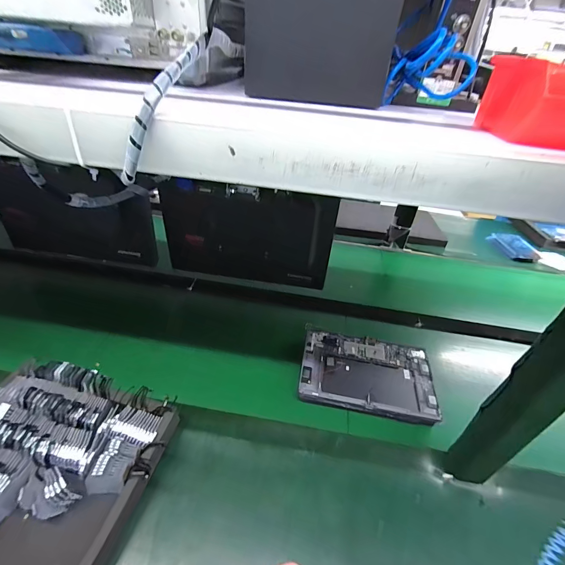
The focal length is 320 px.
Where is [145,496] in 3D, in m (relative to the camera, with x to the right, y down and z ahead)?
(-0.198, 0.309, 0.460)

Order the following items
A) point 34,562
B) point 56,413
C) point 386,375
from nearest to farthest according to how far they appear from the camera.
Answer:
point 34,562
point 56,413
point 386,375

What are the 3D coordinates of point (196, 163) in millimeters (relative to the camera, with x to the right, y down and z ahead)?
(-79, -110, 293)

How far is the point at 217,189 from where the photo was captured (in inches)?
24.30

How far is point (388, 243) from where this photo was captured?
3.402 feet

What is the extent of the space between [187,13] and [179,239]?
433 millimetres

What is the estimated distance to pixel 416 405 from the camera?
1.896ft

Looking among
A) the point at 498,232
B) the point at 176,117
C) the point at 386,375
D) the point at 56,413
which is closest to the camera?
the point at 176,117

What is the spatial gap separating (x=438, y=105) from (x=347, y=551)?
616 millimetres

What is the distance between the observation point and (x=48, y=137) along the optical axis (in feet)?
1.00

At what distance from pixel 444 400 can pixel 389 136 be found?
53.5cm

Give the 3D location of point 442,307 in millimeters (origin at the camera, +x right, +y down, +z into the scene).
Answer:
(414, 65, 829)

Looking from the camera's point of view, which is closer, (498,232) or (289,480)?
(289,480)

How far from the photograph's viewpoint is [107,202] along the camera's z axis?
51.3 centimetres

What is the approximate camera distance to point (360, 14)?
429mm

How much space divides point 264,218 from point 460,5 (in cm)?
41.4

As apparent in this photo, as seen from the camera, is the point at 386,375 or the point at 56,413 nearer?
the point at 56,413

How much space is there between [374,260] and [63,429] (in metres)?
0.85

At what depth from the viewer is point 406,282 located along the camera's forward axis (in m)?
0.91

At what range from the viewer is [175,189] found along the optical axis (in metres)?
0.63

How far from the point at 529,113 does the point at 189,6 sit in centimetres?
40.5

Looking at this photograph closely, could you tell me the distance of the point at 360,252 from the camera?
1025 millimetres

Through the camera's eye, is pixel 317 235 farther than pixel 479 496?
Yes
